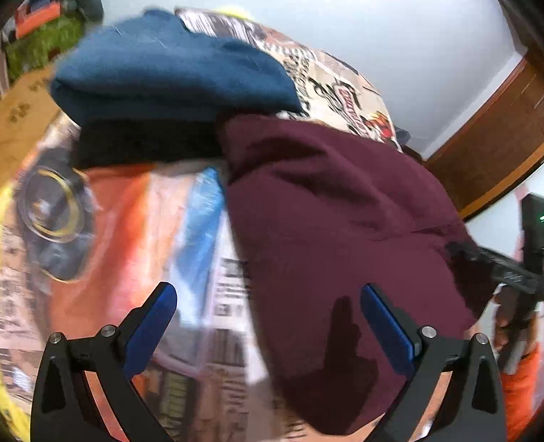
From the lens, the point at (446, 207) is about 18.1 centimetres away.
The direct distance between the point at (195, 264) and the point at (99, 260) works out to 9.9 centimetres.
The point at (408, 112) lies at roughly 144.8 centimetres from the camera.
